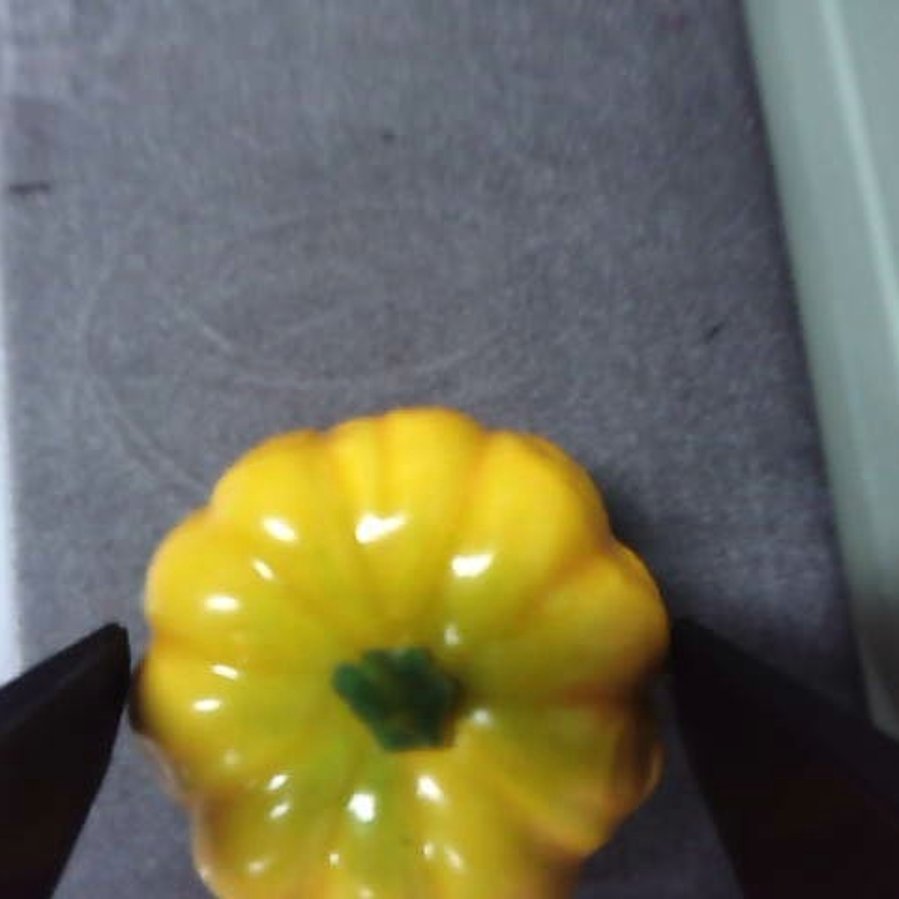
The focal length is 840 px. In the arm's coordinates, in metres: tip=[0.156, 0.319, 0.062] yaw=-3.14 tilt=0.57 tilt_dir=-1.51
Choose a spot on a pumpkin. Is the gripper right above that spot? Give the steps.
Pumpkin: pixel (422, 544)
Spot straight below the gripper: (405, 649)
Error right in the picture ≈ 0.002 m
Error up in the picture ≈ 0.014 m
Picture right, in the arm's axes = (cos(yaw), sin(yaw)) = (cos(-3.14), sin(-3.14)) = (-1.000, -0.002)
Picture up, in the arm's axes = (-sin(yaw), cos(yaw)) = (0.002, -1.000)
Move = error right · picture right + error up · picture up = 0.002 · (-1.000, -0.002) + 0.014 · (0.002, -1.000) = (-0.002, -0.014) m
New position = tip + move = (0.156, 0.319) + (-0.002, -0.014) = (0.154, 0.305) m
Length of the move = √((-0.002)² + (-0.014)²) = 0.014 m
Lined up (within 0.02 m)? 0.014 < 0.02, so yes
